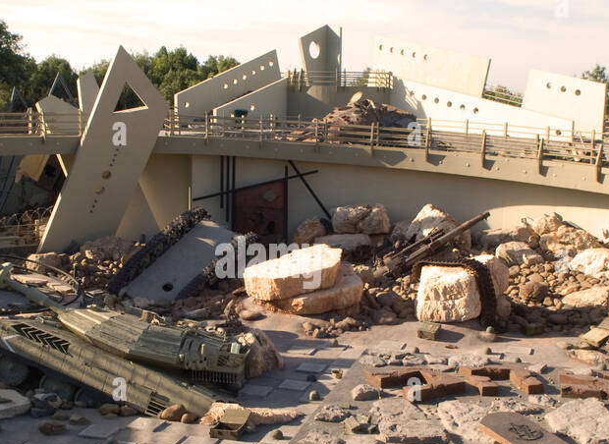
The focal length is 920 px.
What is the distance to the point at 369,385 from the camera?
1479 cm

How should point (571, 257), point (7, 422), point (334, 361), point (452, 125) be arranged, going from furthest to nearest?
point (452, 125), point (571, 257), point (334, 361), point (7, 422)

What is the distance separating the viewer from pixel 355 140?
26.2 m

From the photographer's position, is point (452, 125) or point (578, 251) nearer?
point (578, 251)

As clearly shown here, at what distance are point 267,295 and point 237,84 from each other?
16.3 metres

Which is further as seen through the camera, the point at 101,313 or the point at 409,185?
the point at 409,185

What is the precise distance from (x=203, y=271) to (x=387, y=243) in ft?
16.3

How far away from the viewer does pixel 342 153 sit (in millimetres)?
25311

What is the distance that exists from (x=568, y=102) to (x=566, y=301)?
11600 millimetres

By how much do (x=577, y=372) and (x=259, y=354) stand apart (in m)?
5.36

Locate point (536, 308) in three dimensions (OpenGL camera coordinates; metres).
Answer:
(4.79, -1.81, -19.18)

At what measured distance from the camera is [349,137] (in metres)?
26.6

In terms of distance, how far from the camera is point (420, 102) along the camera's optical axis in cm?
3421

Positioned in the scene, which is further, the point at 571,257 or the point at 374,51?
the point at 374,51

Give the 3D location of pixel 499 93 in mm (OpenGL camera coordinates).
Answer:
(6943, 4530, -33843)

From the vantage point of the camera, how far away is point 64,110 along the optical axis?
95.3 feet

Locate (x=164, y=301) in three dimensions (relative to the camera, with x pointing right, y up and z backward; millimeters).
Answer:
(-3149, -1776, -20566)

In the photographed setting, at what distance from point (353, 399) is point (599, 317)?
6.89 m

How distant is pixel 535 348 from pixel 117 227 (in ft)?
39.0

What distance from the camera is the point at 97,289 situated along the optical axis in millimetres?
20980

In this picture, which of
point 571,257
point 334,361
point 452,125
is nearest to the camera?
point 334,361

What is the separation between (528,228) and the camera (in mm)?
22643

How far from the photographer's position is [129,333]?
14.7 metres
